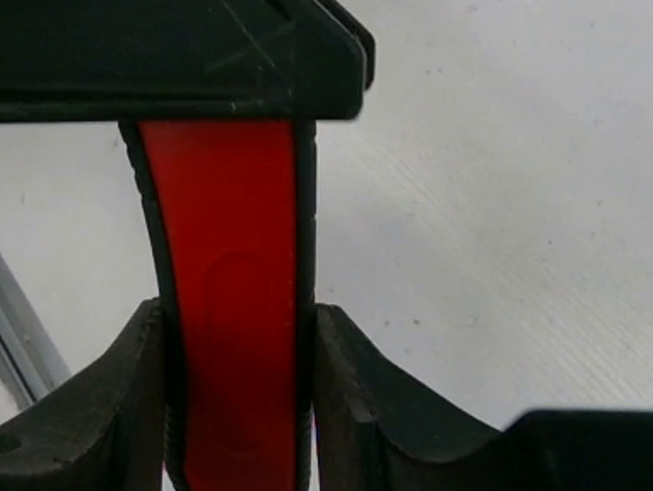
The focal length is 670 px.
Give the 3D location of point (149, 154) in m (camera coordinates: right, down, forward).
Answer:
(-0.032, -0.016, 0.118)

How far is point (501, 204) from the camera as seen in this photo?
373mm

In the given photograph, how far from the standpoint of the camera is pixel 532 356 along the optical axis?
1.162ft

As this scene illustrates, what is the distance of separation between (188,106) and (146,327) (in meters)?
0.043

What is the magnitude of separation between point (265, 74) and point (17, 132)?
422 mm

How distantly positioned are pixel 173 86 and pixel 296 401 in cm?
6.9

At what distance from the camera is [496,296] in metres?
0.364

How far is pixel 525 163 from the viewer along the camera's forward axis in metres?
0.374

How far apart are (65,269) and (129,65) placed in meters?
0.358

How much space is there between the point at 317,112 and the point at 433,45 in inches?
12.28

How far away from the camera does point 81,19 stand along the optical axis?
104mm

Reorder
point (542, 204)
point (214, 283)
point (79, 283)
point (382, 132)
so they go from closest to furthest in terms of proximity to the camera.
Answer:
1. point (214, 283)
2. point (542, 204)
3. point (382, 132)
4. point (79, 283)

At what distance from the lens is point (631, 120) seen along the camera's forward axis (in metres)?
0.365

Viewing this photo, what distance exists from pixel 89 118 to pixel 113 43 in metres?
0.014

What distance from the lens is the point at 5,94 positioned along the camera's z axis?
108mm

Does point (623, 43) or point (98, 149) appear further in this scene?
point (98, 149)

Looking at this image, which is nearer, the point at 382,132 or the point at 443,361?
the point at 443,361

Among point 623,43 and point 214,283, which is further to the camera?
point 623,43

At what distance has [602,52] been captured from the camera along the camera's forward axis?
37.6 centimetres

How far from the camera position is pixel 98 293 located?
424mm

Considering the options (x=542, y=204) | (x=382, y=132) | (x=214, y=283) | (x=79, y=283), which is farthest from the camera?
(x=79, y=283)

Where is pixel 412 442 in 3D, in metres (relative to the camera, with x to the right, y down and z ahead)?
(0.009, 0.021, 0.075)

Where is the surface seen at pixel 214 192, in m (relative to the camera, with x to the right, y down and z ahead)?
(-0.021, -0.010, 0.121)
